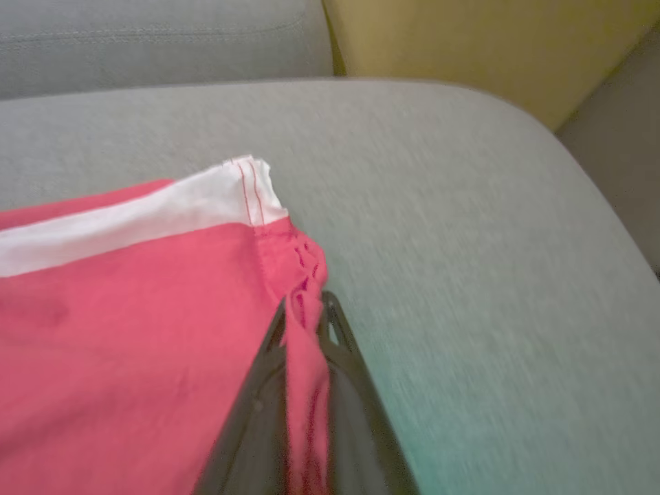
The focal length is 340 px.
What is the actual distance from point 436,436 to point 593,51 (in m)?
0.467

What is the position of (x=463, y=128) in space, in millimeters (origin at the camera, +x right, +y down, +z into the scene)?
(85, -76, 229)

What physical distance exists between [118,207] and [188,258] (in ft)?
0.133

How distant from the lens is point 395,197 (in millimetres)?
185

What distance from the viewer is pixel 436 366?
0.462ft

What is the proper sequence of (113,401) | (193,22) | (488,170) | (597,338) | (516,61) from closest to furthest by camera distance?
1. (113,401)
2. (597,338)
3. (488,170)
4. (193,22)
5. (516,61)

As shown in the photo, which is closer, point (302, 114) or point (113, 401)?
point (113, 401)

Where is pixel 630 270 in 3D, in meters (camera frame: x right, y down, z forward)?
(0.163, 0.013, 0.190)

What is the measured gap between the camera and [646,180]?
42.6 centimetres

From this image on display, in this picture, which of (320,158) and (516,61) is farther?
(516,61)

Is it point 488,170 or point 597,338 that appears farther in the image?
point 488,170

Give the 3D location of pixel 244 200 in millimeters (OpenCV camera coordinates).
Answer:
(-39, -21, 155)

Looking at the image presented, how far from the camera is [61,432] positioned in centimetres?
10.2

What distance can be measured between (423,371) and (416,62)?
0.333 meters

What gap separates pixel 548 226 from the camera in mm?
193

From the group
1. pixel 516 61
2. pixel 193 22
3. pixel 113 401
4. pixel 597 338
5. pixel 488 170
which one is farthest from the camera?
pixel 516 61

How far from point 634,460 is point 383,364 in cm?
11.6

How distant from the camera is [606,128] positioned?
45.3cm

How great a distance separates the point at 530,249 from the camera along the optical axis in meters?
0.182

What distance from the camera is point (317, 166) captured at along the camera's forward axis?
19.0 cm

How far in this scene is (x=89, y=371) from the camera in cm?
11.2

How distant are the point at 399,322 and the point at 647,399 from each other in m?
0.122

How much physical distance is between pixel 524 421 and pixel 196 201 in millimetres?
167
